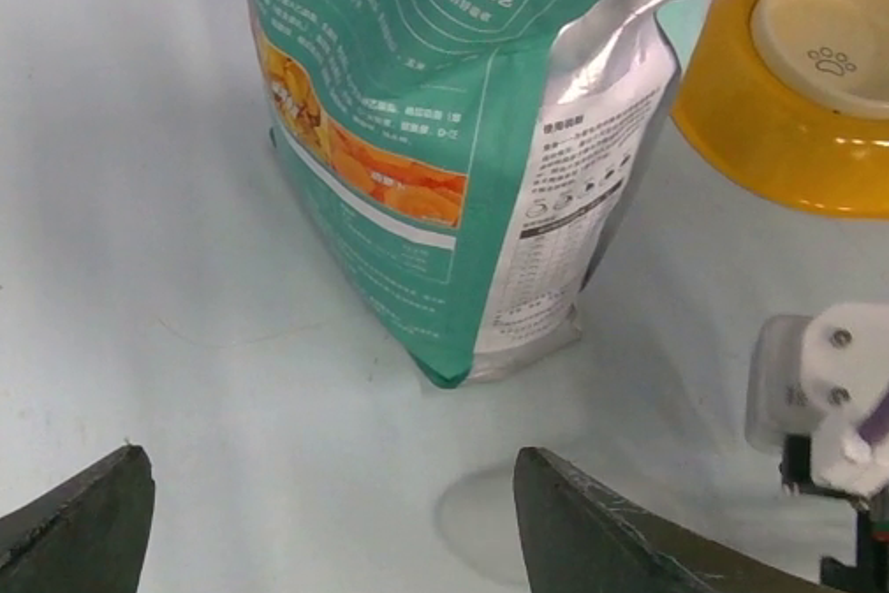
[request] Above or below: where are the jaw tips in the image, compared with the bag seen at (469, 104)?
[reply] The jaw tips appear below the bag seen at (469, 104) in the image.
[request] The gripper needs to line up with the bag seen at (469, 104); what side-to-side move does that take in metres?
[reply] Roughly 0.047 m to the right for the bag.
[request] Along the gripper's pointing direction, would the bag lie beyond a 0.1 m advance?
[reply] Yes
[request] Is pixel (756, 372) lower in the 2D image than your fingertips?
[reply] No.
